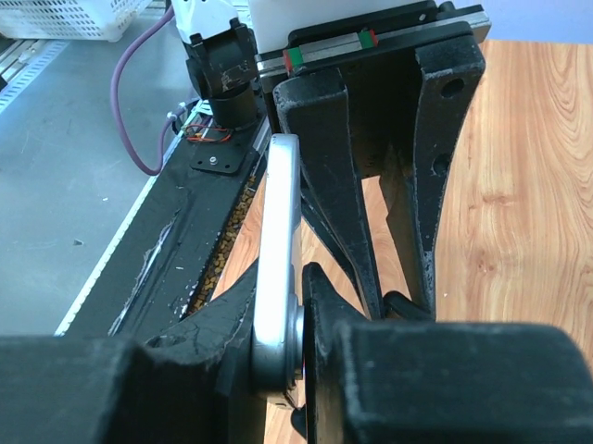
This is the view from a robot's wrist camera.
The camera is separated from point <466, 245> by 0.425 meters.
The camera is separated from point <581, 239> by 0.412 meters.
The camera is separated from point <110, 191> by 0.533 meters.
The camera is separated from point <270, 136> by 0.574 meters.
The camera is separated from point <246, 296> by 0.103 meters.
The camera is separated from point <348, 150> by 0.135 meters.
